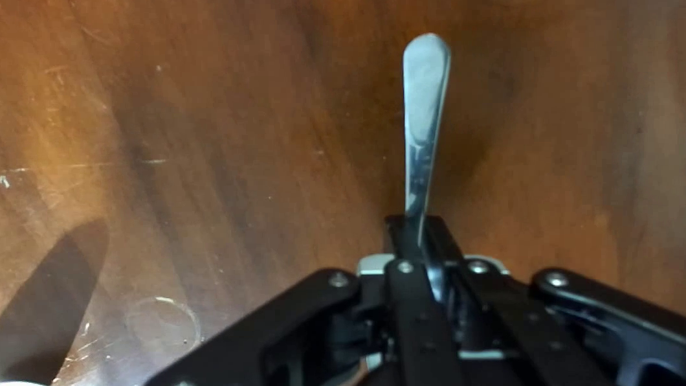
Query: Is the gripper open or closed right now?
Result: It looks closed around the metal utensil.
Query: For the brown wooden table at (268,120) and point (376,335), how much farther from the camera is the first? Report lengths in mm. A rough figure will do. Answer in JSON.
Result: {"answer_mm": 46}
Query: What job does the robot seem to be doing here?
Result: Handling a metal utensil
Query: what is distance of point (51,371) to the camera
Report lengths in mm. A rough figure will do. Answer in JSON.
Result: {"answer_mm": 213}
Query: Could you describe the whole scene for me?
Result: A black mechanical gripper reaches in from the bottom over a shiny brown wooden surface with scratches and marks. A silver metal utensil with a rounded end sticks up from between its fingers. A dark shadow and the edge of something pale are at the lower left.
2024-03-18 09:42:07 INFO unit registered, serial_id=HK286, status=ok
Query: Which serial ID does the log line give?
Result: The serial ID is HK286.
